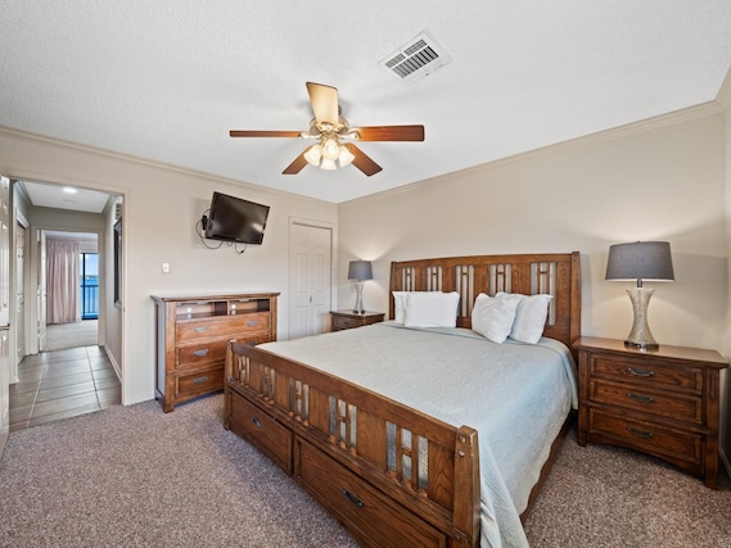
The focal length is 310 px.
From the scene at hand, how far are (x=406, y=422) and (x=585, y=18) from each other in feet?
6.61

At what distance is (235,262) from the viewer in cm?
391

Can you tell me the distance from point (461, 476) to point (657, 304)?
7.87 feet

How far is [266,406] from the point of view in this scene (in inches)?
82.9

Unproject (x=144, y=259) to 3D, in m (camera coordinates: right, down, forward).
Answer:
(-2.28, -0.15, 3.18)

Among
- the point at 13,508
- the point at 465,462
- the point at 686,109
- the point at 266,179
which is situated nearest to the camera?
the point at 465,462

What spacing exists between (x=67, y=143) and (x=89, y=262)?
8.71 meters

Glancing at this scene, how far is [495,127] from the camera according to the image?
2.55 metres

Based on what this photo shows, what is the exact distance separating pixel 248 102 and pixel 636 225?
311 cm

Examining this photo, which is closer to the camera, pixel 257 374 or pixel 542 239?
pixel 257 374

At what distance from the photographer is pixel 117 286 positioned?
422 centimetres

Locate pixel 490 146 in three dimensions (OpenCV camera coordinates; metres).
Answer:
(1.14, -1.17, 2.92)

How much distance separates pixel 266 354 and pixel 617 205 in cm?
303

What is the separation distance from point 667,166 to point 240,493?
3757mm

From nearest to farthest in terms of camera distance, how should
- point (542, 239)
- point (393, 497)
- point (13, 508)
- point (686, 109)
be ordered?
point (393, 497)
point (13, 508)
point (686, 109)
point (542, 239)

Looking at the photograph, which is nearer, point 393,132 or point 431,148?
point 393,132

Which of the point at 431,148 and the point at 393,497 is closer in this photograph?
the point at 393,497

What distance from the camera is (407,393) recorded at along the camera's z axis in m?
1.58

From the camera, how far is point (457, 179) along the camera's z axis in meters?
3.63

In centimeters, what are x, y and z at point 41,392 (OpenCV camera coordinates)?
(-358, 131, 338)

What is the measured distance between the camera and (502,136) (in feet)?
8.88

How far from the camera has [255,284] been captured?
411 centimetres

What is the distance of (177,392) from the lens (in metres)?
3.00
